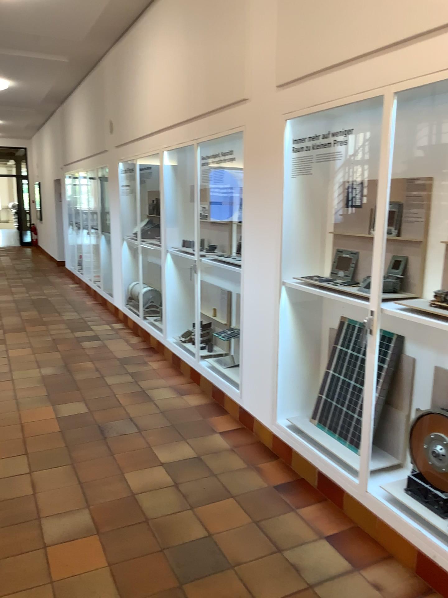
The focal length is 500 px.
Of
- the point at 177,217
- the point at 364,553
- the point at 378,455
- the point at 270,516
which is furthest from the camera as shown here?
the point at 177,217

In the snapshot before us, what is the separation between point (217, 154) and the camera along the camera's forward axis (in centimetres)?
457

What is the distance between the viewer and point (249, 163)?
328 centimetres

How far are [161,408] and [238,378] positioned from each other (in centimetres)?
66

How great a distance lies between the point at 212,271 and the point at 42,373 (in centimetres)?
191

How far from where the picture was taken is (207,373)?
4.30m

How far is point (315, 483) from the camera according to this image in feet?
9.47

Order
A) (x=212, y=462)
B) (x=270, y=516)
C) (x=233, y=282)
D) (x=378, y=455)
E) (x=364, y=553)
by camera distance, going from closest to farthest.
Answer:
(x=364, y=553) < (x=270, y=516) < (x=378, y=455) < (x=212, y=462) < (x=233, y=282)

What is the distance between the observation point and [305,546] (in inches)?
94.5

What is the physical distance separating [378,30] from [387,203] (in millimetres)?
823

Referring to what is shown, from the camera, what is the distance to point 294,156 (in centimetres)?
315

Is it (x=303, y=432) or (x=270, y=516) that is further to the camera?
(x=303, y=432)

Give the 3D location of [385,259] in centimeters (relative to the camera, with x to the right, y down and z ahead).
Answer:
(84, -17, 256)

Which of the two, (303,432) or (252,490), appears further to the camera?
(303,432)

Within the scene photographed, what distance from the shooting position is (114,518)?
257 cm

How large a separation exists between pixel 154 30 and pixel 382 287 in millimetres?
3771

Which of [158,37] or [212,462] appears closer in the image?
[212,462]

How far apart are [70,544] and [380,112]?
251 cm

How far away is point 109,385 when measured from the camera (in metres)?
4.39

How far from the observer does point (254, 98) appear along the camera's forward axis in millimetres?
3199

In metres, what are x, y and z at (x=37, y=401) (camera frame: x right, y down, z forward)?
(-1.50, 0.89, 4.01)

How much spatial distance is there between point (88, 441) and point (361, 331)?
76.8 inches

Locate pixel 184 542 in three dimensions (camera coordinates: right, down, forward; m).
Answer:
(-0.19, 1.21, 2.41)
